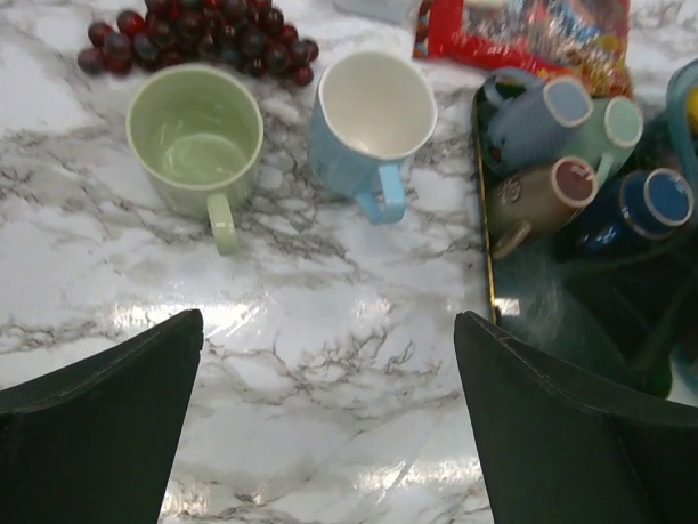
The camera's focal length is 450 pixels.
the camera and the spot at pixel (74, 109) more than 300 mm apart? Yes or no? Yes.
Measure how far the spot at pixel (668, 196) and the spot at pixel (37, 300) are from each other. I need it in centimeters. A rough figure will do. Just about 51 cm.
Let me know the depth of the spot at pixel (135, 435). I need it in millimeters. Estimated at 103 mm.
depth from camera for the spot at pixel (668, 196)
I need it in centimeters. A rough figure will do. 38 cm.
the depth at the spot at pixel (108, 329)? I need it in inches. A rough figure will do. Estimated at 13 in.
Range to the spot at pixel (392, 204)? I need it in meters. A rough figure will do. Around 0.30 m.
